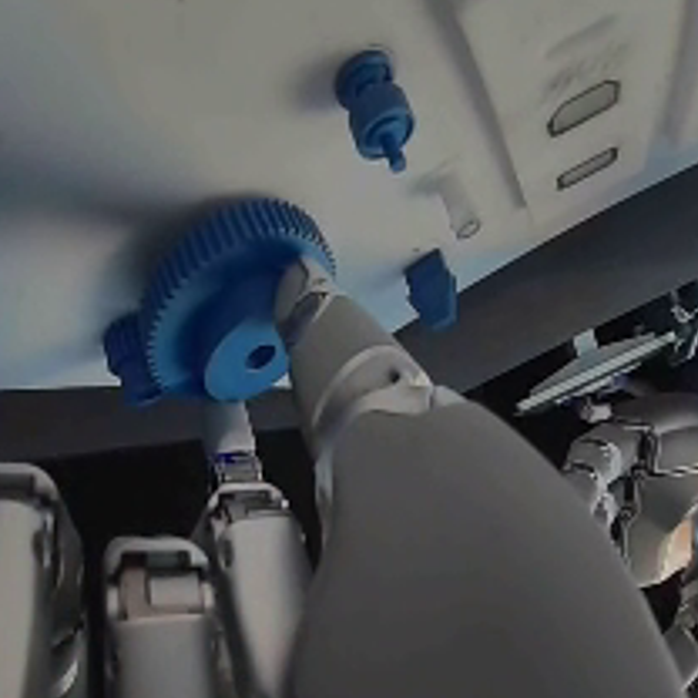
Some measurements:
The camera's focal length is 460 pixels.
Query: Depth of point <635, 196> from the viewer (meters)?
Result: 0.208 m.
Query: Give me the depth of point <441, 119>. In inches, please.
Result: 4.8 in.
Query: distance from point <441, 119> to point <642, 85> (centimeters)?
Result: 6.4 cm.
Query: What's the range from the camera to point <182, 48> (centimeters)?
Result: 7.6 cm.
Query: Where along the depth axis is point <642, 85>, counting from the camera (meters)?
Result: 0.118 m.
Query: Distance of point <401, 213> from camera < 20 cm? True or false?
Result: True.
